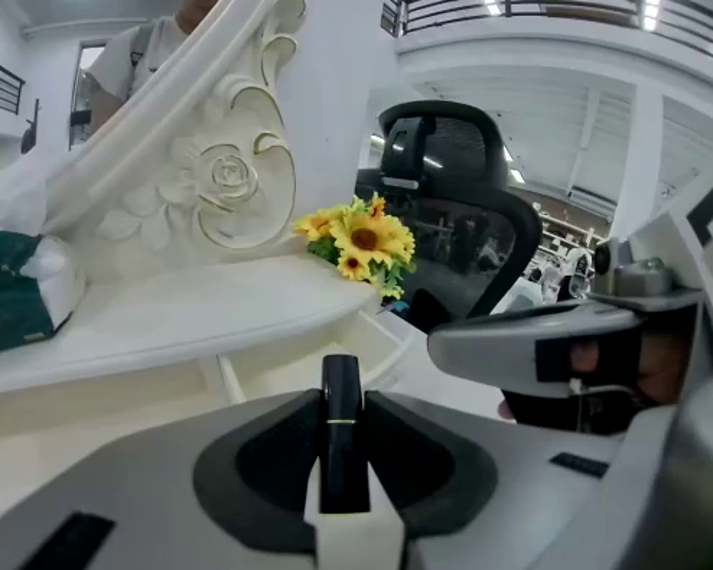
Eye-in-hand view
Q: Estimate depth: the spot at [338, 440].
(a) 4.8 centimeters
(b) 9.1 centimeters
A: (b) 9.1 centimeters
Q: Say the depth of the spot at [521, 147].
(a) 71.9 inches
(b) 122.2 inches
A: (b) 122.2 inches
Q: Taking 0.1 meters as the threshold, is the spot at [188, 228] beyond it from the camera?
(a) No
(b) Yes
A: (b) Yes
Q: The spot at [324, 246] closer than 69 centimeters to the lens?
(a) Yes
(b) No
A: (a) Yes
